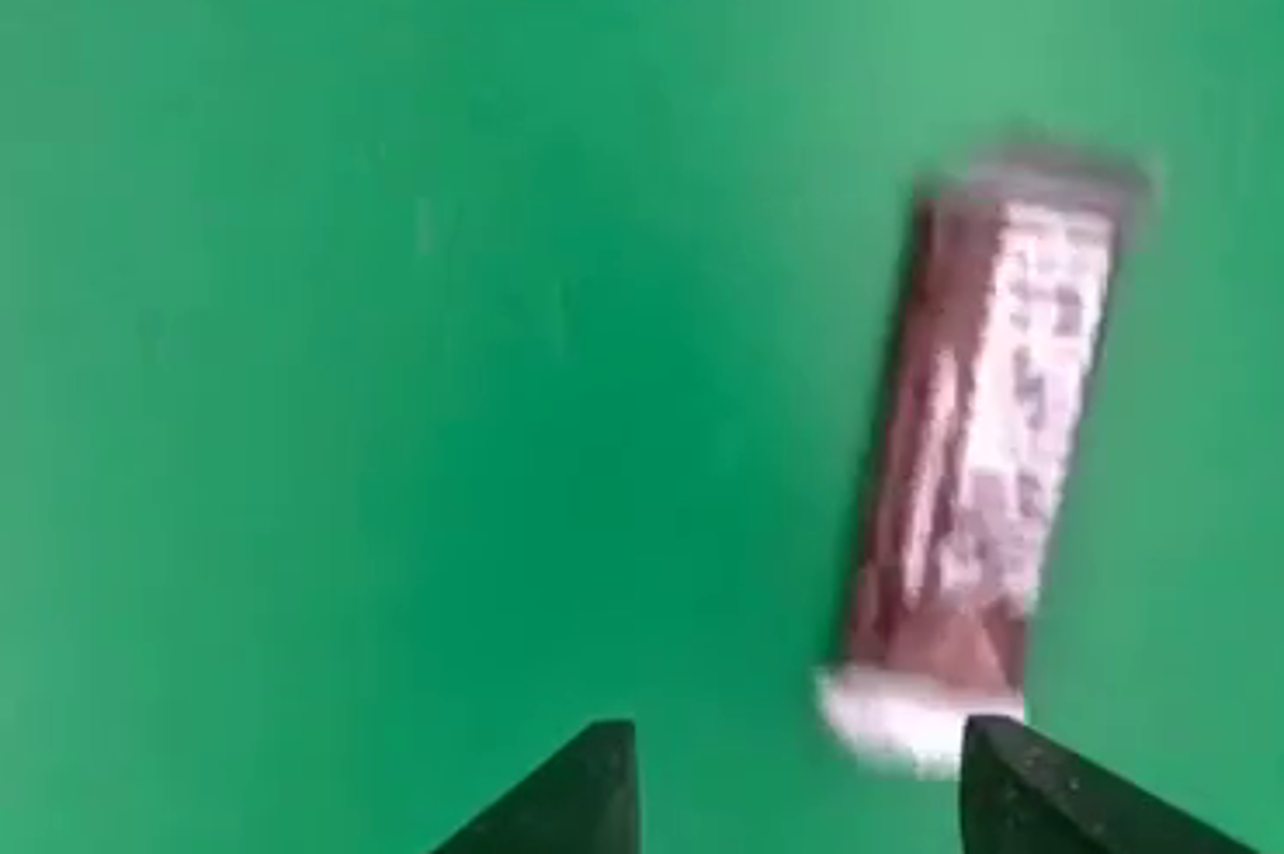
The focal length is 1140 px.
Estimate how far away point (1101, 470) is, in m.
0.168
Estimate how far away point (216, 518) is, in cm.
16.9
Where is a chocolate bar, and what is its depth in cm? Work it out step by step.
Pixel: (1025, 216)
Edge pixels: (899, 764), (1041, 149)
Size in pixels = √((1041 - 899)² + (764 - 149)²) = 631 px
Real size ≈ 9.1 cm
Depth = focal length × real size / size in pixels = 1140 × 9.1 / 631 = 16.4 cm
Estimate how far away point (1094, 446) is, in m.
0.167
